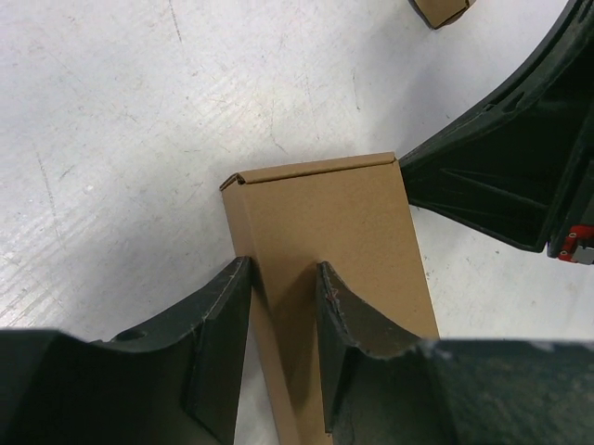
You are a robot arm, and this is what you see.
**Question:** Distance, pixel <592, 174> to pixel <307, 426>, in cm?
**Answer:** They're about 14.1 centimeters apart.

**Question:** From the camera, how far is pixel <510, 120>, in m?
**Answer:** About 0.141 meters.

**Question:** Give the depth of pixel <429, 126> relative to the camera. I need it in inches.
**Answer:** Estimated at 9.1 inches.

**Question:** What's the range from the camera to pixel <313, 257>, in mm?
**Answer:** Maybe 150 millimeters.

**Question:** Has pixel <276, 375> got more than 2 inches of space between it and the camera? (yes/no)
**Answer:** Yes.

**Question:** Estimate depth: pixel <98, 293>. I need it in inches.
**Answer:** About 5.3 inches from the camera.

